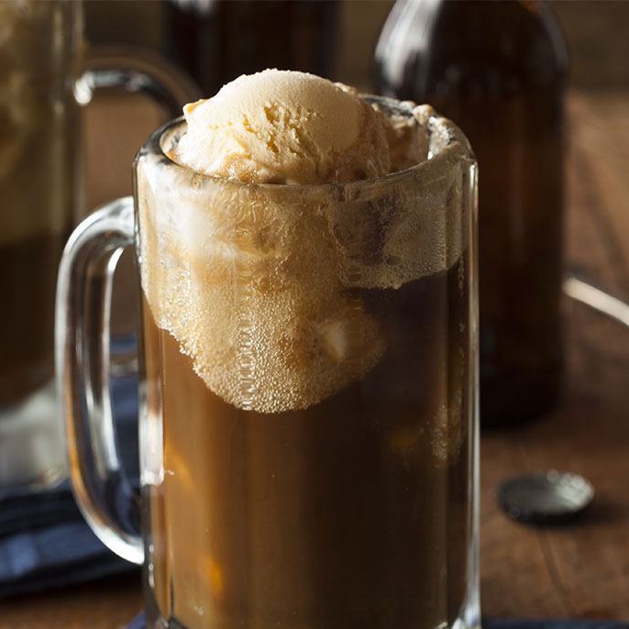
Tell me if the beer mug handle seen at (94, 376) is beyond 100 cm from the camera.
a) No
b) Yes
a) No

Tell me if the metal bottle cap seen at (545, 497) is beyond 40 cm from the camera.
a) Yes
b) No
a) Yes

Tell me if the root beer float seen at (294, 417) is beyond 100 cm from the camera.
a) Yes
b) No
b) No

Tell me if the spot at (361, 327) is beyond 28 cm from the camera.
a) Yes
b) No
a) Yes

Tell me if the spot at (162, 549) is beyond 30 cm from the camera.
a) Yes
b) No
a) Yes

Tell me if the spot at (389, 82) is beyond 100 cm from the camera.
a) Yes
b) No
b) No

